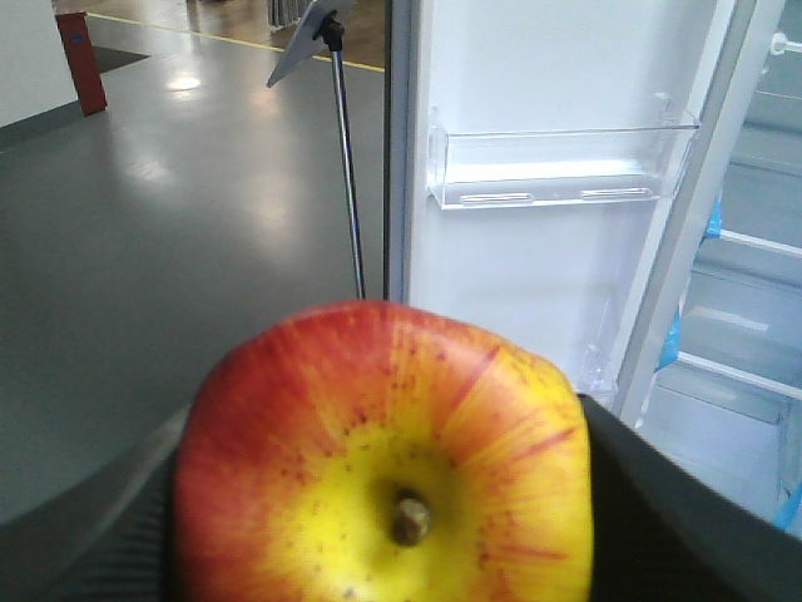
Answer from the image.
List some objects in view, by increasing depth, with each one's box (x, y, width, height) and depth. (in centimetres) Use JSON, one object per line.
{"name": "white open refrigerator", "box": [386, 0, 416, 534], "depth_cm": 70.4}
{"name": "clear plastic door shelf", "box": [427, 114, 272, 95], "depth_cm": 71.0}

